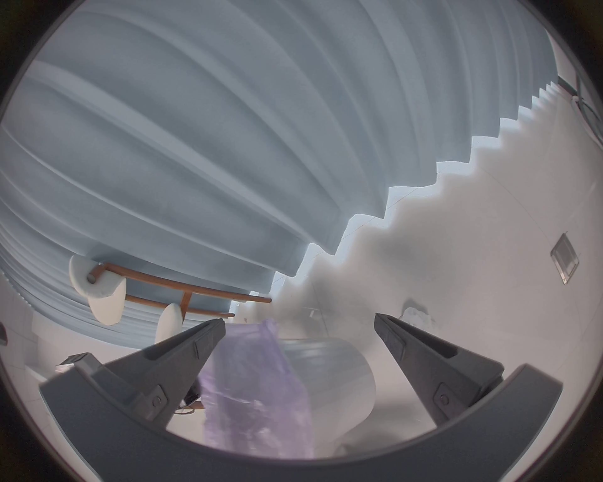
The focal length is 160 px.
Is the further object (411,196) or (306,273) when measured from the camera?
(306,273)

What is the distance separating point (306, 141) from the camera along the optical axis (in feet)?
1.105

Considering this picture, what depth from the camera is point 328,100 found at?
257 mm

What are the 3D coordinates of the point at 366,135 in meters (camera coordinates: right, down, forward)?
(0.168, -0.272, 0.354)

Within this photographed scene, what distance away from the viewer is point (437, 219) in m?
0.434

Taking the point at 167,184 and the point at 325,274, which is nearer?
the point at 167,184

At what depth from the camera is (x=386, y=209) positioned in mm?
567

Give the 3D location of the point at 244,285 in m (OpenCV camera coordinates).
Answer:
(-0.247, 0.192, 0.681)

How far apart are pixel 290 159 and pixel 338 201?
0.739ft

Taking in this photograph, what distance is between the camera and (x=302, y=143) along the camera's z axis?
341 millimetres

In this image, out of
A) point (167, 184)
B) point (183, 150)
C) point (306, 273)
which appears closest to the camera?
point (183, 150)

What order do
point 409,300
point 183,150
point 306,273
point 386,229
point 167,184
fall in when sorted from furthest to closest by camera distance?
point 306,273, point 386,229, point 409,300, point 167,184, point 183,150

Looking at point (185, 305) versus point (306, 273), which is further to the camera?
point (306, 273)

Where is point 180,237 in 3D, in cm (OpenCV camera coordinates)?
(-38.8, -1.4, 45.3)

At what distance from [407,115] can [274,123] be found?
12.84 inches

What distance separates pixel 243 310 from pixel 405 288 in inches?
32.66

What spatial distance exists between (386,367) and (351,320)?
191mm

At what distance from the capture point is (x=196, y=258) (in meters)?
0.509

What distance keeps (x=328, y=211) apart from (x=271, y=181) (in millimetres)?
230

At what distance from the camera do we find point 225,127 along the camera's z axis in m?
0.268

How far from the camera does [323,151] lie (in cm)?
35.9

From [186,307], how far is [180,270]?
5.63 inches

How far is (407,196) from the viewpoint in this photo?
0.527 metres
